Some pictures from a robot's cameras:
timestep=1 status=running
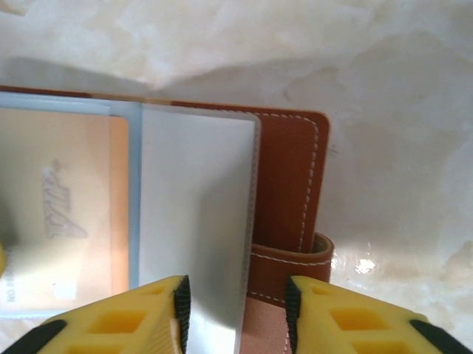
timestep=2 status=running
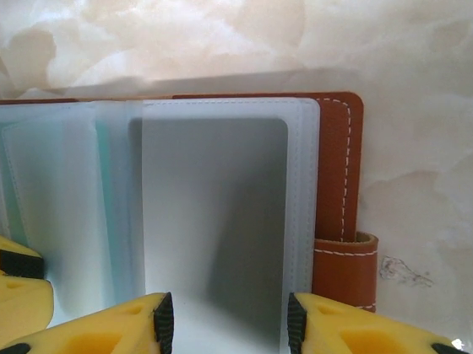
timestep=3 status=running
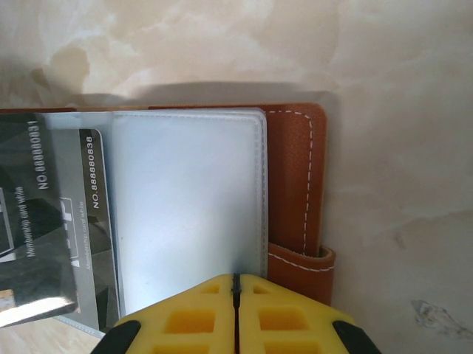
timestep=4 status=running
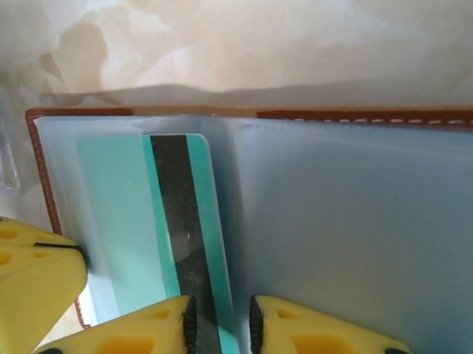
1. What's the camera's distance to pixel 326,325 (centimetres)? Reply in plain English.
Along the camera's viewing axis, pixel 326,325 is 7.3 centimetres out.
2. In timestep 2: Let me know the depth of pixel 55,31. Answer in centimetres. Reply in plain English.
In camera coordinates, pixel 55,31 has a depth of 12.9 centimetres.
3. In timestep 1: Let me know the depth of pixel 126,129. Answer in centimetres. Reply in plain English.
The z-distance from the camera to pixel 126,129 is 11.2 centimetres.
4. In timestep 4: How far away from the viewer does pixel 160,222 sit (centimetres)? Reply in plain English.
Pixel 160,222 sits 9.2 centimetres from the camera.
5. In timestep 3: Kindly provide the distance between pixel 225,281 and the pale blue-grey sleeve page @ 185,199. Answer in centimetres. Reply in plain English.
Pixel 225,281 and the pale blue-grey sleeve page @ 185,199 sit about 2.7 centimetres from each other.
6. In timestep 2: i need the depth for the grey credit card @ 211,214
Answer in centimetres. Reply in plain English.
The grey credit card @ 211,214 lies at roughly 9.8 centimetres from the camera.
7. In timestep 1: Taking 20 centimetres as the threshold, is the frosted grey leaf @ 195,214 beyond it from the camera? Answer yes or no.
no
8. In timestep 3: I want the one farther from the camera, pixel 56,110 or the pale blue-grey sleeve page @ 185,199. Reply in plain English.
Of the pair pixel 56,110 and the pale blue-grey sleeve page @ 185,199, the one farther out is pixel 56,110.
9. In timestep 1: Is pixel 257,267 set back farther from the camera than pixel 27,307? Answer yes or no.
no
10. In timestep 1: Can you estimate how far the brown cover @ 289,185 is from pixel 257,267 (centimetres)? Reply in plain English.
Taking depth into account, pixel 257,267 and the brown cover @ 289,185 are 2.8 centimetres apart.
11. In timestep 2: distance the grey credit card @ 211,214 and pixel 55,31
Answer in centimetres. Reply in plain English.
The straight-line distance between the grey credit card @ 211,214 and pixel 55,31 is 9.8 centimetres.
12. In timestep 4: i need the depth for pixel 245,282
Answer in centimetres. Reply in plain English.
The range from the camera to pixel 245,282 is 9.2 centimetres.
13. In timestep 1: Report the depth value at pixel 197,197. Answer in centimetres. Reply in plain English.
The depth of pixel 197,197 is 9.3 centimetres.
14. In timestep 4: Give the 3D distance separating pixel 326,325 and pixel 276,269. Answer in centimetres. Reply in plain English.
Taking depth into account, pixel 326,325 and pixel 276,269 are 1.7 centimetres apart.
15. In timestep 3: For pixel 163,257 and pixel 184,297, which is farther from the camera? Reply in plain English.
Checking pixel 163,257 against pixel 184,297, the farther from the camera turns out to be pixel 163,257.
